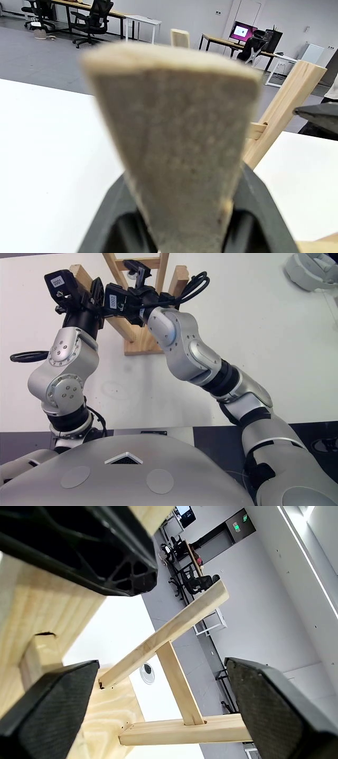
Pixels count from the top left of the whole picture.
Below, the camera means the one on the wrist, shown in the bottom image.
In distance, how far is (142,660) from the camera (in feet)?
0.753

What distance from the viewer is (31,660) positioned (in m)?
0.092

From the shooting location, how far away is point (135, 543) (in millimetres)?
59

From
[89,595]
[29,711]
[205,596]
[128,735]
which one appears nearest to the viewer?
[29,711]

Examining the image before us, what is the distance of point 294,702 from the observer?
54mm

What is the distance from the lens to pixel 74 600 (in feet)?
0.263

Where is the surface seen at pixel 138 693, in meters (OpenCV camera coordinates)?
(-0.057, 0.099, 0.316)

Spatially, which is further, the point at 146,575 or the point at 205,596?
the point at 205,596

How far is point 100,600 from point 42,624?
0.033 meters

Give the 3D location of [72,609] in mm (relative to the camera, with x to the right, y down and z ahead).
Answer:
(-49, -18, 84)

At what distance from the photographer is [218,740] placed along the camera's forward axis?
0.185 meters

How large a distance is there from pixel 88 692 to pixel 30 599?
50 millimetres

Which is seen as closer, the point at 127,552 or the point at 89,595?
the point at 127,552

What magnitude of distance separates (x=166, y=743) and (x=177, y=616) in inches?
6.59

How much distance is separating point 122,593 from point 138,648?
0.517 feet

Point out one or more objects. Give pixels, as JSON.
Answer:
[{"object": "crossbar", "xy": [176, 683]}]

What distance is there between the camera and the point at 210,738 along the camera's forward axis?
0.189 metres

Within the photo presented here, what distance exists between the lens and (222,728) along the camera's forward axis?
0.603 feet
